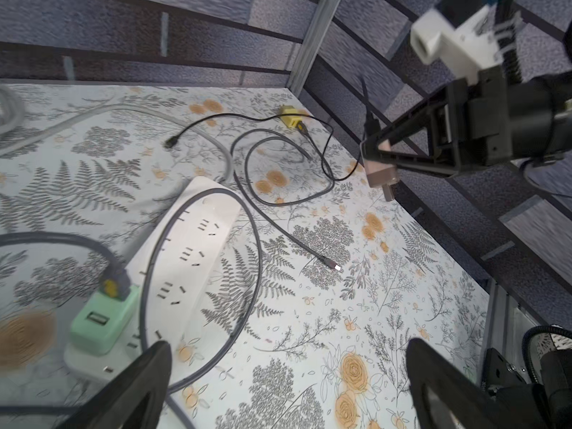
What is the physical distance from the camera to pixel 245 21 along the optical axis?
530 millimetres

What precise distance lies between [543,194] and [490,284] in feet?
0.687

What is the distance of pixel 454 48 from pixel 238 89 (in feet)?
1.558

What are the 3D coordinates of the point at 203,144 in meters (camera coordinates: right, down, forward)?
(-0.142, -0.112, 0.415)

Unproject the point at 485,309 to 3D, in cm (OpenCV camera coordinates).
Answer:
(40.2, 17.8, 48.7)

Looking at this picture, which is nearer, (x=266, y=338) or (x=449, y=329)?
(x=266, y=338)

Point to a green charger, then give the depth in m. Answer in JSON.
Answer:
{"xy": [102, 322], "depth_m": 0.161}

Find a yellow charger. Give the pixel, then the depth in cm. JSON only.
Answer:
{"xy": [291, 118], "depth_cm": 56.4}

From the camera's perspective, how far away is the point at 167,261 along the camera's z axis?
0.811 feet

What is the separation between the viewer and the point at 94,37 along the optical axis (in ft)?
1.256

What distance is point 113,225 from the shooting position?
0.273 meters

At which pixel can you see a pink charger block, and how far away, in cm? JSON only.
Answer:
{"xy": [380, 172], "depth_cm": 23.6}

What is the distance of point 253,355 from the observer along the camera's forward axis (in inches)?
10.14

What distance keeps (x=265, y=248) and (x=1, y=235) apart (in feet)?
0.876

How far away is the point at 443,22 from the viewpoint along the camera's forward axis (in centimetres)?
20.5

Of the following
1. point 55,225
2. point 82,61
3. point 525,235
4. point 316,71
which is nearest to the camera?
point 55,225

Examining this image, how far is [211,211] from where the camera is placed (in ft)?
1.006

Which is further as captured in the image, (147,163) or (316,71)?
(316,71)

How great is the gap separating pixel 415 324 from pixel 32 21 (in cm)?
69.2

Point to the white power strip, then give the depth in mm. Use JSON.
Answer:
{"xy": [195, 238], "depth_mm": 275}

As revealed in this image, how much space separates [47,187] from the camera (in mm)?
266
